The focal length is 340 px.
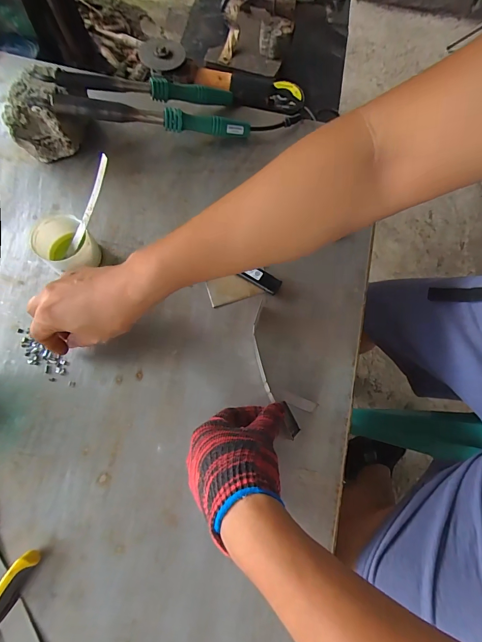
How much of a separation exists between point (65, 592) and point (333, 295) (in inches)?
17.30

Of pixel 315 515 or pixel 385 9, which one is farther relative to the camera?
pixel 385 9

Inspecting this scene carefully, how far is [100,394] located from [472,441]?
513 mm

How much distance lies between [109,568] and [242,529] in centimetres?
20.0

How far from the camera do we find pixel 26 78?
44.4cm

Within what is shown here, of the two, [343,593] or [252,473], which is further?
[252,473]

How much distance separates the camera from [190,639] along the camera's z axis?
0.329 m

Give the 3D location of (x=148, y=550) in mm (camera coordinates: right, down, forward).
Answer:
(-95, 236, 348)

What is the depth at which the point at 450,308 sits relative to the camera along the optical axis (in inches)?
20.41

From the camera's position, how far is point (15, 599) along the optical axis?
1.107ft

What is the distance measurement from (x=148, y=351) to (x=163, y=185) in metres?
0.249

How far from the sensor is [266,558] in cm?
22.1

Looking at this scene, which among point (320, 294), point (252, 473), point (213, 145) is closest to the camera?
point (252, 473)

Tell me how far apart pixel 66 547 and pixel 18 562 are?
1.66 inches

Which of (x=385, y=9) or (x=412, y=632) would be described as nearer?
(x=412, y=632)

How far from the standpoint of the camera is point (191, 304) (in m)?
0.428

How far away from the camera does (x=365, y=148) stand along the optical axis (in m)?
0.257

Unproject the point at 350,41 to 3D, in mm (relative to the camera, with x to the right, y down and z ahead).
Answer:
(576, -1471, 1753)

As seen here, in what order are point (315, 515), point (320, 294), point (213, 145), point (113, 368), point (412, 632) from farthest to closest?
point (213, 145)
point (320, 294)
point (113, 368)
point (315, 515)
point (412, 632)

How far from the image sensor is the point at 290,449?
384 mm

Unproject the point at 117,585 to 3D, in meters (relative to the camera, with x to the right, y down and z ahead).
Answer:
(-0.123, 0.264, 0.338)

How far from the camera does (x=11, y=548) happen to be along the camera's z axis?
341 millimetres

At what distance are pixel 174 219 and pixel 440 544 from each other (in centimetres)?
49.7
